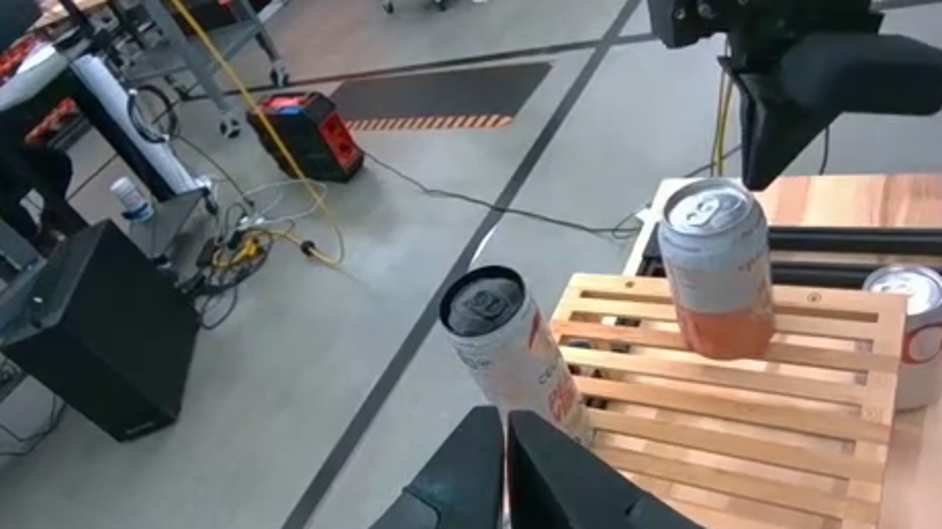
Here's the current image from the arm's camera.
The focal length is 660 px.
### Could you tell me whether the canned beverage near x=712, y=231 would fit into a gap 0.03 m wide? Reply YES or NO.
NO.

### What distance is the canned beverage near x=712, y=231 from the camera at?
Roughly 0.407 m.

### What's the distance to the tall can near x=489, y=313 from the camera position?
Roughly 0.382 m.

